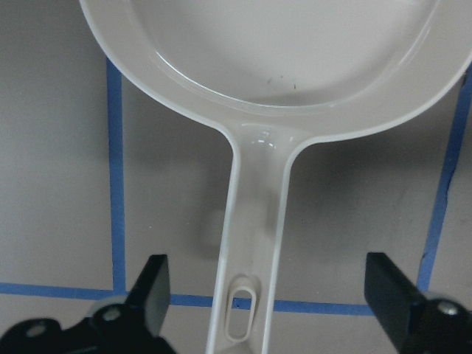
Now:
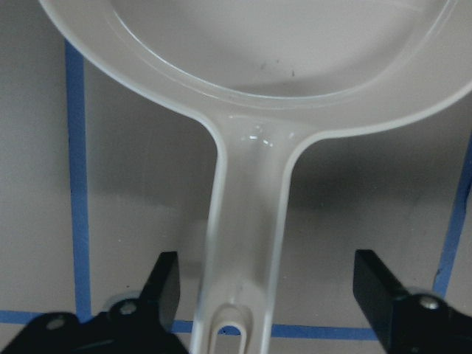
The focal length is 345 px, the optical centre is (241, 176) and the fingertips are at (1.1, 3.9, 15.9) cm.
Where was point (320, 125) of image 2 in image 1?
[315, 131]
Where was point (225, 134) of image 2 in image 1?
[238, 139]
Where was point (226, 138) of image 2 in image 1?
[239, 142]
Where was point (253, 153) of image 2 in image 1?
[260, 153]
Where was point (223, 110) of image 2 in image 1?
[237, 119]
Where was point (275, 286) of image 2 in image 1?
[276, 270]
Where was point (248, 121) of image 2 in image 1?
[256, 128]
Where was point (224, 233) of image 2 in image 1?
[238, 218]
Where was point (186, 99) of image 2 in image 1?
[208, 111]
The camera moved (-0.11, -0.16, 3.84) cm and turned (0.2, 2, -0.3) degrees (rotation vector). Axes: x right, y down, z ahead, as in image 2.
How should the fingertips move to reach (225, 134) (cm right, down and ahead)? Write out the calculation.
Same point in image 1: (238, 139)
Lens distortion: small
Corrected for the turn = (238, 139) rotated by (-0.2, -2, 0.3) degrees = (226, 140)
Shift in y = 140 - 134 = 6 px, too small to triangulate
Depth by eye ≈ 14.3 cm
Right of the camera = (x - centre x) × depth / focal length = (225 - 241) × 14.3 / 345 = -0.7 cm
Down from the camera = (y - centre y) × depth / focal length = (134 - 176) × 14.3 / 345 = -1.7 cm
Offset = (right, down, depth) - fingertips = (-0.7, -1.7, 14.3) - (1.1, 3.9, 15.9) = (-1.8, -5.6, -1.6) cm
If I closed now, would that point be between the fingertips? no
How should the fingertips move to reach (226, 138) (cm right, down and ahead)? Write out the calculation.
Same point in image 1: (239, 142)
Lens distortion: small
Corrected for the turn = (239, 142) rotated by (-0.2, -2, 0.3) degrees = (227, 143)
Shift in y = 143 - 138 = 5 px, too small to triangulate
Depth by eye ≈ 14.3 cm
Right of the camera = (x - centre x) × depth / focal length = (226 - 241) × 14.3 / 345 = -0.6 cm
Down from the camera = (y - centre y) × depth / focal length = (138 - 176) × 14.3 / 345 = -1.6 cm
Offset = (right, down, depth) - fingertips = (-0.6, -1.6, 14.3) - (1.1, 3.9, 15.9) = (-1.7, -5.5, -1.6) cm
If I closed now, would that point be between the fingertips? no
